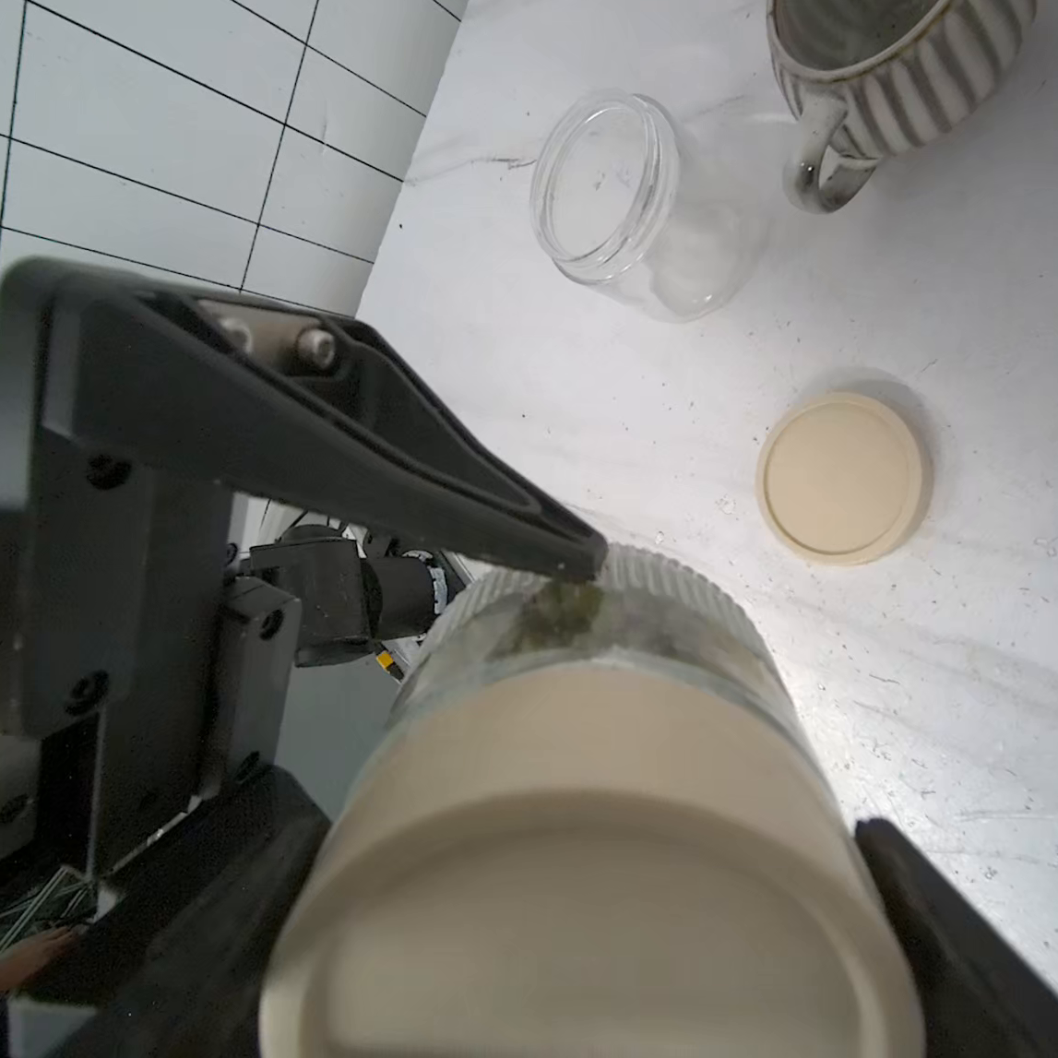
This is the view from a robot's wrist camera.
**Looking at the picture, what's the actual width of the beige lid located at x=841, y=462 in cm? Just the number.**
7.9

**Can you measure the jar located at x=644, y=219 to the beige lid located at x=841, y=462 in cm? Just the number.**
14.5

